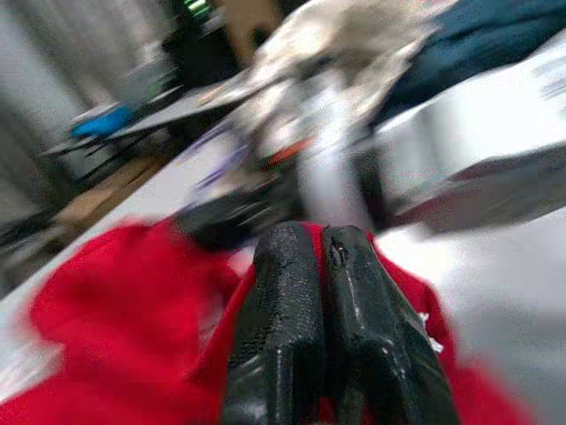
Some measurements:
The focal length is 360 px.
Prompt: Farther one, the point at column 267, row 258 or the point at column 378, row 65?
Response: The point at column 378, row 65.

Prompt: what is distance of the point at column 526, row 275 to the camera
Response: 0.237 metres.

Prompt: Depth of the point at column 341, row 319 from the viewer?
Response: 0.061 metres.

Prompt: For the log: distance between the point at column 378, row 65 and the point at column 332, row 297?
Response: 0.480 metres.

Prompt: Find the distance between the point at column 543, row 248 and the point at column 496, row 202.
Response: 0.141 metres.

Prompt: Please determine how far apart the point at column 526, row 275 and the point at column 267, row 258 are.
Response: 0.230 metres.

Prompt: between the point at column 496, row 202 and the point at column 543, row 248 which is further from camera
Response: The point at column 543, row 248.

